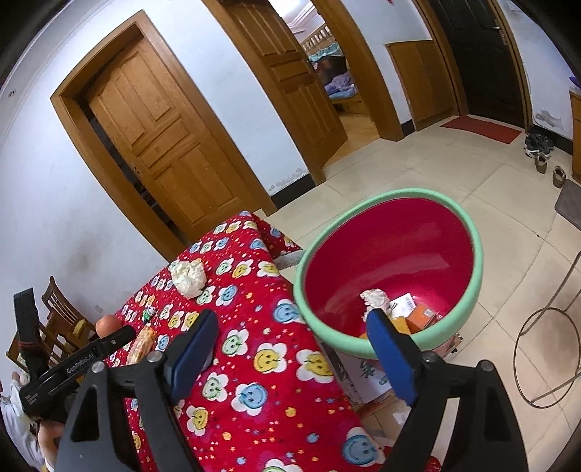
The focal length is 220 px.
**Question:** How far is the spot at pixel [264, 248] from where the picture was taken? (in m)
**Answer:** roughly 0.36 metres

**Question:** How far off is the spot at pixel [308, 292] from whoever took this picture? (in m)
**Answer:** roughly 0.30 metres

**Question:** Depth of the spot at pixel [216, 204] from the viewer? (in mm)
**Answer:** roughly 1787 millimetres

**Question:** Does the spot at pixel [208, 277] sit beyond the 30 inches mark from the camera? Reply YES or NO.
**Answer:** NO

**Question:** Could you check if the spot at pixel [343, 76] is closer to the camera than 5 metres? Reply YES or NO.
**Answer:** YES

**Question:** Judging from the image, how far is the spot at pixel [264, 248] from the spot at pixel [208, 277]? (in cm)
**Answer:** roughly 11 centimetres

